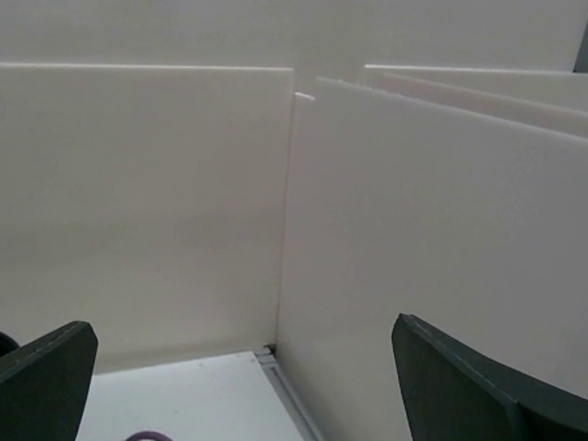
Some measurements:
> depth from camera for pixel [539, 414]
~0.077 m
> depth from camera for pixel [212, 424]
~0.835 m
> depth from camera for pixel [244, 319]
~1.044 m
